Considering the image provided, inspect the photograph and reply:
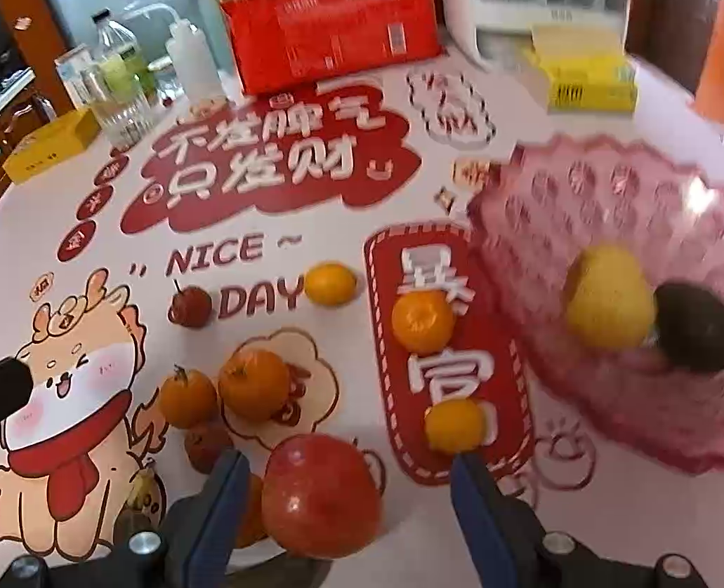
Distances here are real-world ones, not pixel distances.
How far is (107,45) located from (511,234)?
662 millimetres

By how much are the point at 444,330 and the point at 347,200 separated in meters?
0.17

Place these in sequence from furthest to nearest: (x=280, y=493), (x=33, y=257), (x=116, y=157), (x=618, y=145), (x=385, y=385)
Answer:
(x=116, y=157), (x=33, y=257), (x=618, y=145), (x=385, y=385), (x=280, y=493)

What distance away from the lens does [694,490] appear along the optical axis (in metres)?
0.19

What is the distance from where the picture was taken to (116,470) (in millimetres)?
246

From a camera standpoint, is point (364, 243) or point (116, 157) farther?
point (116, 157)

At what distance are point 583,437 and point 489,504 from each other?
188 mm

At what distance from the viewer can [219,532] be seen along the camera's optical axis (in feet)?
0.26

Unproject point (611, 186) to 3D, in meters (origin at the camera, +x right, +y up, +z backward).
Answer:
(0.207, 0.096, -0.308)

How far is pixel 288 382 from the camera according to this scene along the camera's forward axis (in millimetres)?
256

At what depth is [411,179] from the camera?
1.279 feet

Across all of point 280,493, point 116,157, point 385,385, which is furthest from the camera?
point 116,157

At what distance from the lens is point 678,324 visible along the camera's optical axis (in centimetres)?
21.8

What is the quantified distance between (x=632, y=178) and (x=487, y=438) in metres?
0.25

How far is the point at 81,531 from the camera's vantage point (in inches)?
8.59

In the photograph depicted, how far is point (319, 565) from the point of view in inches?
7.95

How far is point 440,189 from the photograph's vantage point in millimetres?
377

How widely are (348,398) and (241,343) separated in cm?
9.1

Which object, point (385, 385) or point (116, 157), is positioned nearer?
point (385, 385)

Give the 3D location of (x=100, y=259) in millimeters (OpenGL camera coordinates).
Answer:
(-268, 43, -384)

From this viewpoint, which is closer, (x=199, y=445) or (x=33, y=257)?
(x=199, y=445)

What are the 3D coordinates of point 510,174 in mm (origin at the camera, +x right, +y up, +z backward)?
(105, 87, -285)

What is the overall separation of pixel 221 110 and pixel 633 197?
513mm
